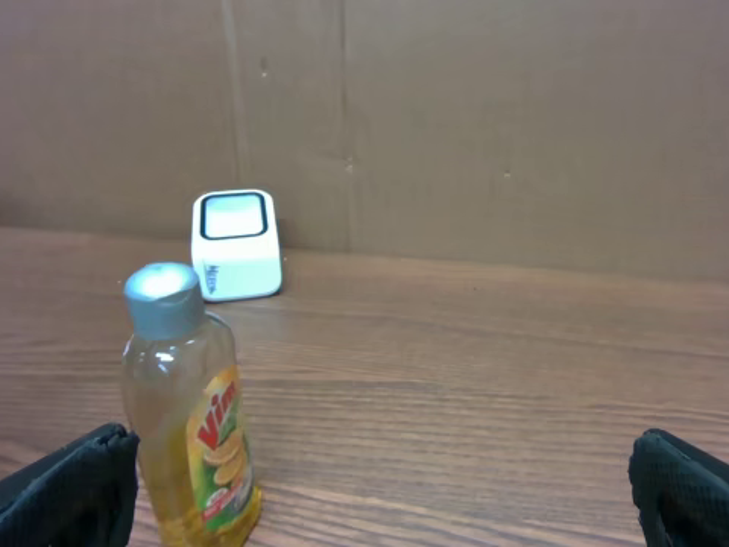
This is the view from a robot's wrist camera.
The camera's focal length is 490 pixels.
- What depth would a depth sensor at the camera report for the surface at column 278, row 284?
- approx. 21.6 inches
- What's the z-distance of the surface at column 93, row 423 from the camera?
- approx. 14.9 inches
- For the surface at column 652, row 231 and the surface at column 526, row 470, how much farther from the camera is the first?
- approx. 9.3 inches
